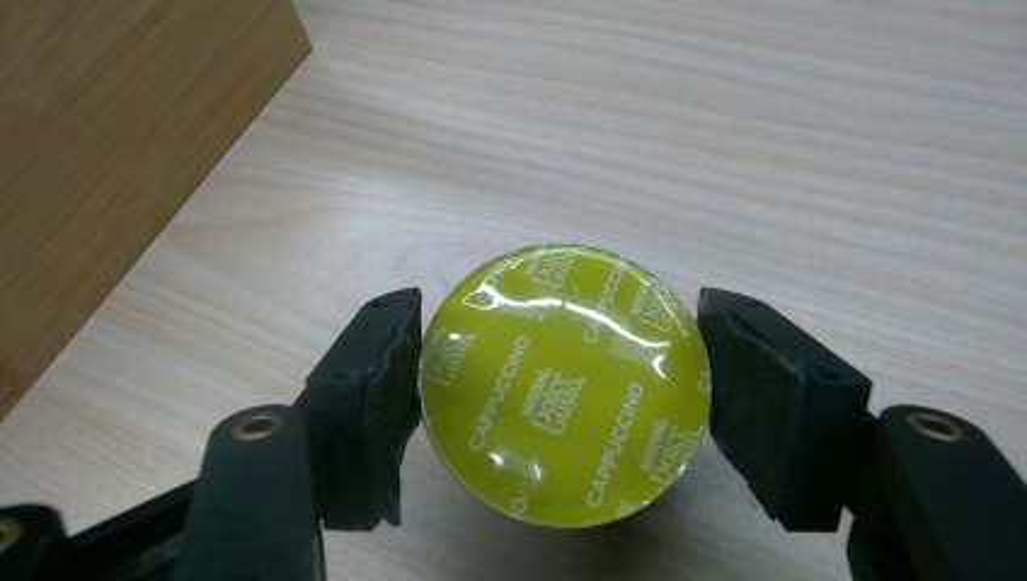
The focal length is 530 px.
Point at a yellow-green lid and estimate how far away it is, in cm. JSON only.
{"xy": [565, 369], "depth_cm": 8.1}
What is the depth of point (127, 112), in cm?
14.3
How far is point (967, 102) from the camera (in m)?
0.166
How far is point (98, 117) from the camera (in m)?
0.137
